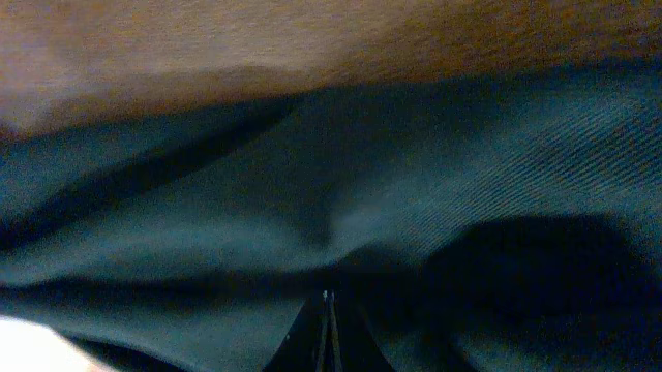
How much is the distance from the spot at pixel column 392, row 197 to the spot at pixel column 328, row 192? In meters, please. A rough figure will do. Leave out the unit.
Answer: 0.02
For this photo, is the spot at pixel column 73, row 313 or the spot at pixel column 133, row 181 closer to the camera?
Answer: spot at pixel column 133, row 181
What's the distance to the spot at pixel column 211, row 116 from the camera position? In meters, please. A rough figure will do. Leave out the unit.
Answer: 0.11
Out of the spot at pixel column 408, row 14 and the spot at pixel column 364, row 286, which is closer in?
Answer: spot at pixel column 408, row 14
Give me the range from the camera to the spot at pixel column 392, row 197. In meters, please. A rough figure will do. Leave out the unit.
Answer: 0.10
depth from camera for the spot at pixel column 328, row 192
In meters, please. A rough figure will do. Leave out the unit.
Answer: 0.10
